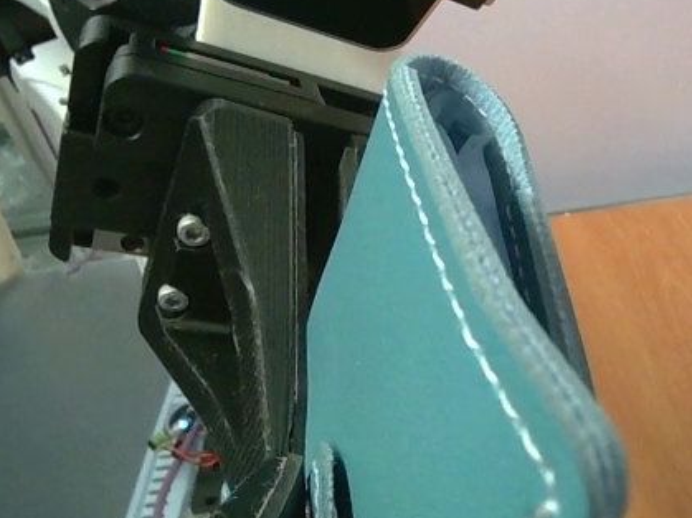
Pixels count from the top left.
true distance the surface at (668, 324) to the surface at (651, 393):
83 millimeters.
camera range to the surface at (27, 263):
816 millimeters.
the surface at (631, 400) depth (from camera):
493 millimeters.
depth reading for the surface at (60, 5):
271 millimeters.
the surface at (7, 470) distance from viewpoint:
555 millimeters.
